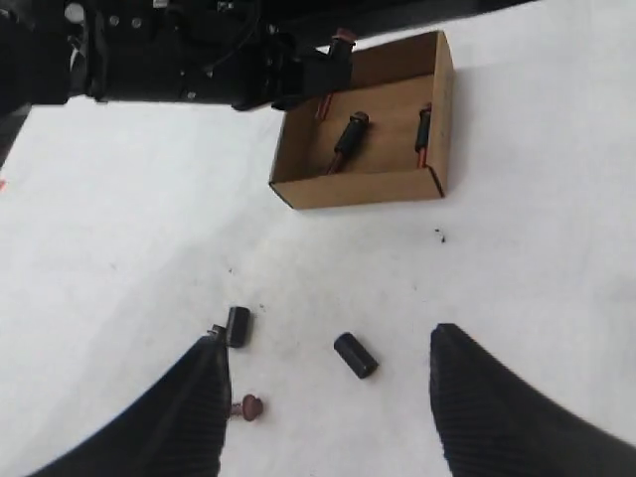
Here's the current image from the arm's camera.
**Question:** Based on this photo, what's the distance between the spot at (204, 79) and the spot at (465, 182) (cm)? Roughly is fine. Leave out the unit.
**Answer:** 22

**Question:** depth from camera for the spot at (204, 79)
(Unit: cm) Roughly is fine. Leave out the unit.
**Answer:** 30

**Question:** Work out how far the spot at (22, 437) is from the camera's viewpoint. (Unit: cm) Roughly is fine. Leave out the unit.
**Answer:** 47

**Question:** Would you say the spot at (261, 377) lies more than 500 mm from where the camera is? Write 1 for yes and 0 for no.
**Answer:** 0

